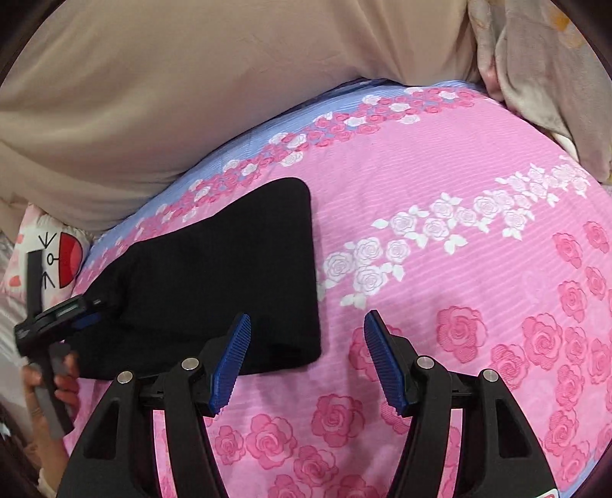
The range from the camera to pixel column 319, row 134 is 14.1 in.
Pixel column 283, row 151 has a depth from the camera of 14.5 in.
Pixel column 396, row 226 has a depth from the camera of 7.8 in.
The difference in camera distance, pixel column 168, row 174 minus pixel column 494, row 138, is 10.6 in.
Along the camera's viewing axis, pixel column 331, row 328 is 6.6 in out.
